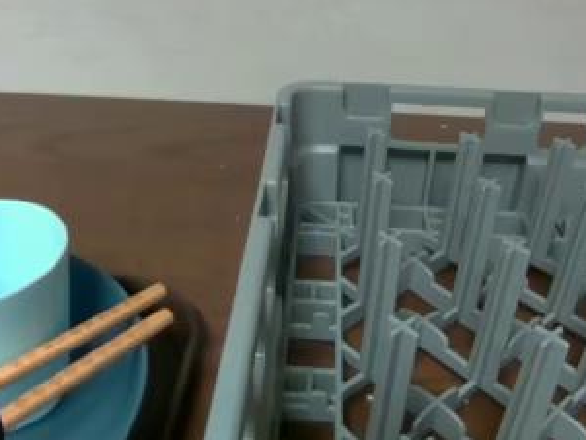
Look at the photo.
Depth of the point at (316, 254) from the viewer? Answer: Approx. 40.3 cm
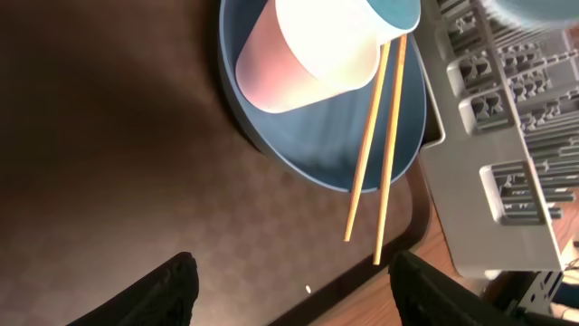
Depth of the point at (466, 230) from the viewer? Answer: Approx. 32.1 cm
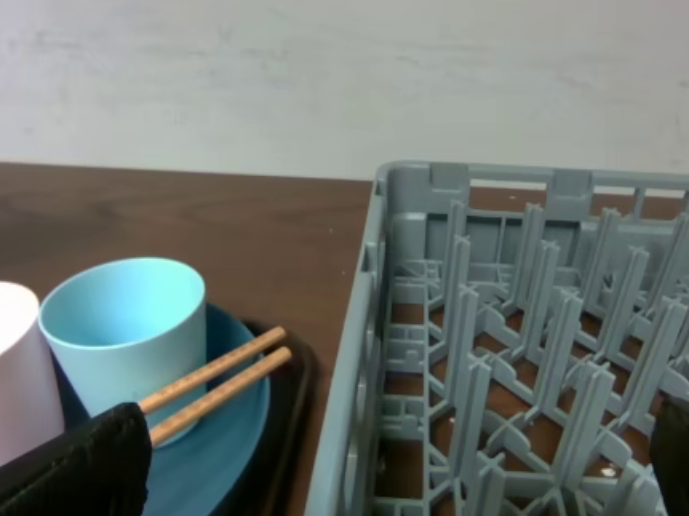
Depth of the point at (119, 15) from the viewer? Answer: Approx. 55.5 cm
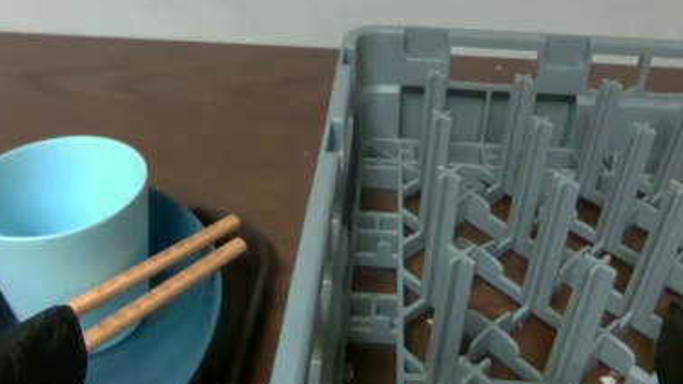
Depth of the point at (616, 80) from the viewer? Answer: Approx. 39.0 cm
